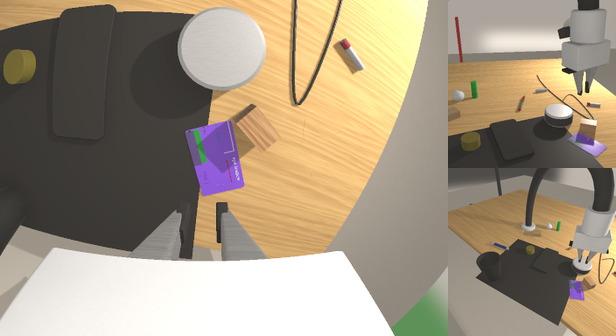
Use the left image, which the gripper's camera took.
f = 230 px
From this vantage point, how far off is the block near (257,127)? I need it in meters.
0.230 m, roughly.
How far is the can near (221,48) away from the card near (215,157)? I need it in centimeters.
I'd say 12.5 cm.
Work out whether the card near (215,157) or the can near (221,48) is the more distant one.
I think the card.
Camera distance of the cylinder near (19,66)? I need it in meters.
0.178 m.
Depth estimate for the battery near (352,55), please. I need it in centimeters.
Roughly 22.2 cm from the viewpoint.
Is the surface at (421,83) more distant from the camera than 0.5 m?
yes
